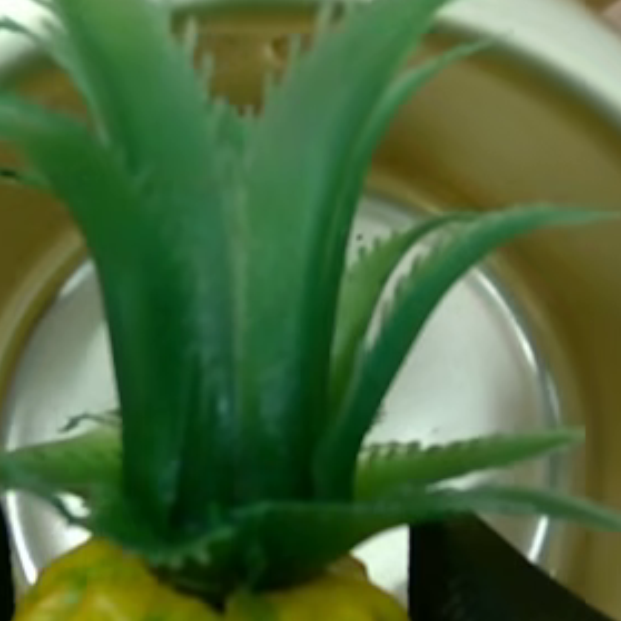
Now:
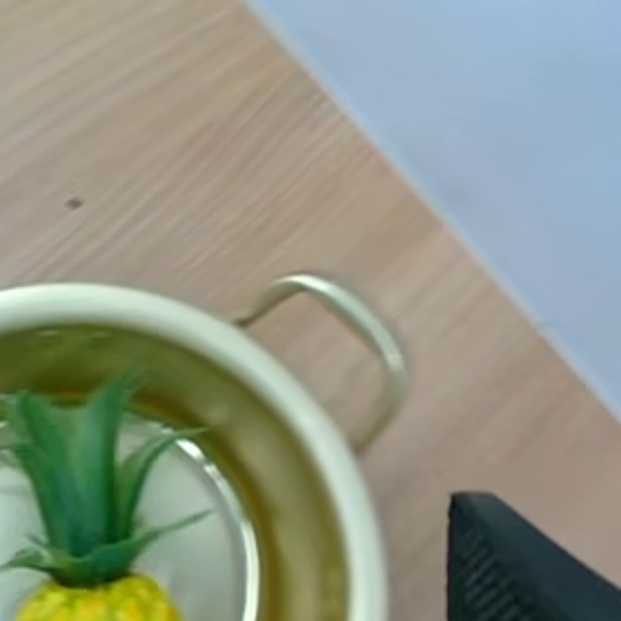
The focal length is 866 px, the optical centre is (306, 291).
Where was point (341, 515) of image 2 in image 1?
out of view
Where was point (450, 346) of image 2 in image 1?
out of view
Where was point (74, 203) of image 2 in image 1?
out of view
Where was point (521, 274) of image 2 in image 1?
out of view
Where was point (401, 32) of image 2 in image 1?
out of view
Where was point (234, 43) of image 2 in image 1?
out of view
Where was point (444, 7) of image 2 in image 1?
out of view
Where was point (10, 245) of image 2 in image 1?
out of view
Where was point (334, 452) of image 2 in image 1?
out of view
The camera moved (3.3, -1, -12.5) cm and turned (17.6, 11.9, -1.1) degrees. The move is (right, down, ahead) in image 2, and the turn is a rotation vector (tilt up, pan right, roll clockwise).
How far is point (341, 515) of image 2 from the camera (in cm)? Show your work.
Same point in image 1: out of view, so can't triangulate
Depth by eye ≈ 24.1 cm
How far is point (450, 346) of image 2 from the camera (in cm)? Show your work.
Same point in image 1: out of view, so can't triangulate
Depth by eye ≈ 34.9 cm
